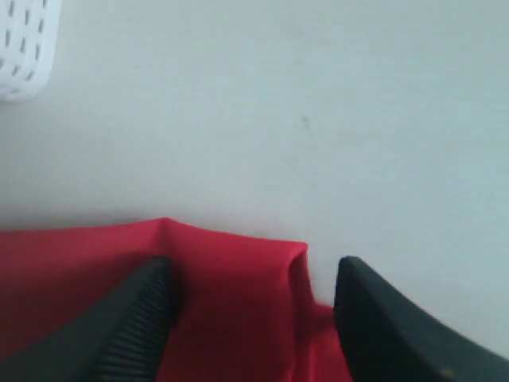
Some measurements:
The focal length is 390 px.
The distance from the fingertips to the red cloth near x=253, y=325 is 12 mm.
